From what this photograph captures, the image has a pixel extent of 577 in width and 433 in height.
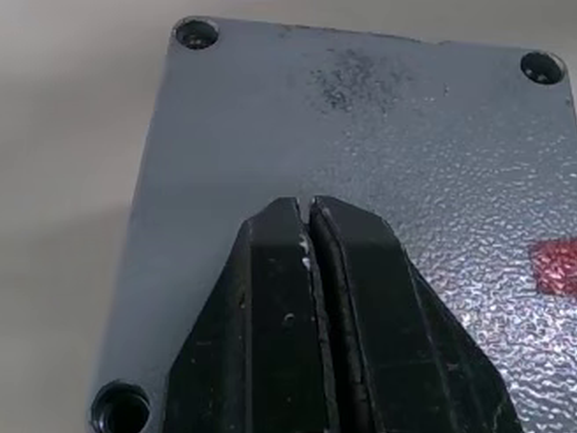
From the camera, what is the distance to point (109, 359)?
0.09 metres

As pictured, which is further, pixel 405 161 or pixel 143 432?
pixel 405 161

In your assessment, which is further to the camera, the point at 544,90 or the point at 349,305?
the point at 544,90

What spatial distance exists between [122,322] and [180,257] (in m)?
0.01

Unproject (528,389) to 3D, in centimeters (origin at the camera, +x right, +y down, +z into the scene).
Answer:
(3.1, 2.2, 9.4)

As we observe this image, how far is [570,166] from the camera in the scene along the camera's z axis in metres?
0.12

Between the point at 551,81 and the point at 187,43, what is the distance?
6.5 centimetres

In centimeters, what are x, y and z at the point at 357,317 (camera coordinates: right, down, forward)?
(0.7, 1.0, 7.3)

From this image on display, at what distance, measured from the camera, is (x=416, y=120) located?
0.382 feet

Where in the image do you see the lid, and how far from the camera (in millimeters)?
(416, 150), 114 millimeters

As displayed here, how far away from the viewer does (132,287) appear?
0.10m

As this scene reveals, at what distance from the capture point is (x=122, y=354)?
0.09 metres

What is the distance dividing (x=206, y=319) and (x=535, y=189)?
0.06 metres

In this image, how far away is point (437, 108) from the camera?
118mm

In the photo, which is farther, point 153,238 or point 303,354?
point 153,238

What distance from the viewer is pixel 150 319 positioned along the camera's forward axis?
0.09 meters

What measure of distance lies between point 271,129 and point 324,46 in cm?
2.0

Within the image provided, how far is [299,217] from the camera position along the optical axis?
10.1 cm
